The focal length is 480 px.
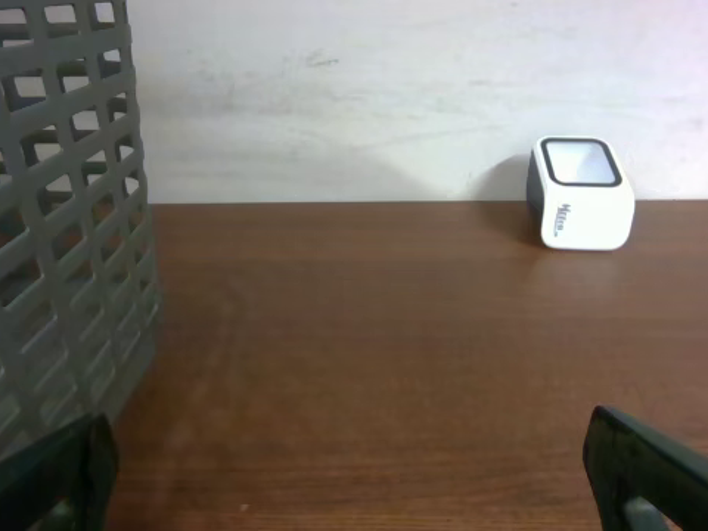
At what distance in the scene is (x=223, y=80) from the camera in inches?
23.01

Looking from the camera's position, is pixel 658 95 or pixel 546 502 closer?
pixel 546 502

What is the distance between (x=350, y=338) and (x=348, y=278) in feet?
0.305

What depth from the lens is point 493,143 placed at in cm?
61.0

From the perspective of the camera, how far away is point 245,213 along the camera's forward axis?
0.610 metres

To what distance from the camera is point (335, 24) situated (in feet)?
1.794

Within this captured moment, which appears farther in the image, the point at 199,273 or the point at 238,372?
the point at 199,273

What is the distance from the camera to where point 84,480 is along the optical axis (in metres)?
0.085

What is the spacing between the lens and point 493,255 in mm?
503

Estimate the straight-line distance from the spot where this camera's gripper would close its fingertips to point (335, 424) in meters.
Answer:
0.230

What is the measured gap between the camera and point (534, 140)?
605 millimetres

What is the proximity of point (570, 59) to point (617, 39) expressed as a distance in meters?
0.053

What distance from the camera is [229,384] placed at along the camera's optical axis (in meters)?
0.347

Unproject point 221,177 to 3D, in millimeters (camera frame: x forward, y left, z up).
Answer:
(653, 180, 119)

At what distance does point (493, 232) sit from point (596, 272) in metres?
0.122

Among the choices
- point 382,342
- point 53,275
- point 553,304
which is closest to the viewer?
point 53,275

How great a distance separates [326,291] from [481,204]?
27.6 cm

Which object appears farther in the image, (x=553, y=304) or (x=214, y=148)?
(x=214, y=148)

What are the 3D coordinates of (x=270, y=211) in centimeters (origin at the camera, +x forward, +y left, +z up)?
(61.3, 10.6, 6.9)

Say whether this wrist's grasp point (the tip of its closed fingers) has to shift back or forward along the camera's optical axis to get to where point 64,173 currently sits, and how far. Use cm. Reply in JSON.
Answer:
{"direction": "forward", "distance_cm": 11.7}

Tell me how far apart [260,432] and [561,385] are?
8.34 inches

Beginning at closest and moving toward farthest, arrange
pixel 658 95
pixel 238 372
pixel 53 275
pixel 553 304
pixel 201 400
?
1. pixel 53 275
2. pixel 201 400
3. pixel 238 372
4. pixel 553 304
5. pixel 658 95

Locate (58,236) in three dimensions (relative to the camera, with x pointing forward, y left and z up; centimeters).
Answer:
(21.8, 13.5, 1.3)

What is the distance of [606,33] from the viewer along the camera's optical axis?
1.763 feet

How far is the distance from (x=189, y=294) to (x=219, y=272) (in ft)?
0.139

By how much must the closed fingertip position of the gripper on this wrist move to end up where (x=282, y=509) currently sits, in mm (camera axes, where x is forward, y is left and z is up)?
(167, 39, -101)

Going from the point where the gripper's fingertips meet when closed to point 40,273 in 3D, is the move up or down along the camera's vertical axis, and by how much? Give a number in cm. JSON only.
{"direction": "up", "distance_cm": 3.1}
